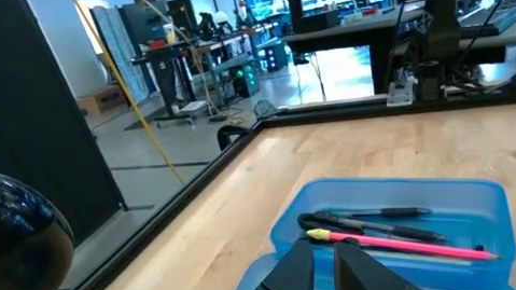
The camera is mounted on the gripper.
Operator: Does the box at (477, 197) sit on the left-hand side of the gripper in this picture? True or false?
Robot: False.
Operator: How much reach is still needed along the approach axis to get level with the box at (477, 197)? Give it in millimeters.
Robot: 249
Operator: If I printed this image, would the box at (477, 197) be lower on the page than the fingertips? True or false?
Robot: False.
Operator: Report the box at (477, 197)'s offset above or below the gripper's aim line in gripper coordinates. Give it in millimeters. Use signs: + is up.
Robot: -79
